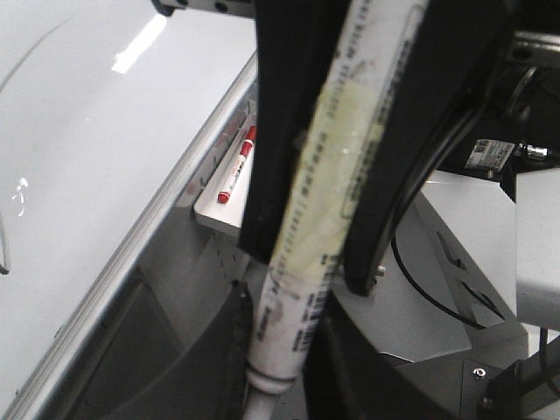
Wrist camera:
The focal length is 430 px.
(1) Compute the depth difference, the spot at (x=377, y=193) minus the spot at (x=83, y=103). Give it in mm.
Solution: -254
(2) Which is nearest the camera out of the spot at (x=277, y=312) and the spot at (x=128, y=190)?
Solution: spot at (x=277, y=312)
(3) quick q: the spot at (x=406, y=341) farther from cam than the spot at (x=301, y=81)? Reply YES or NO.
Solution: YES
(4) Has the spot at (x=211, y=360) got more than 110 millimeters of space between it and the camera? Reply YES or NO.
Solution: NO
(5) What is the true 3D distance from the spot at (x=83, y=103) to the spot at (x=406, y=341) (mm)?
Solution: 1083
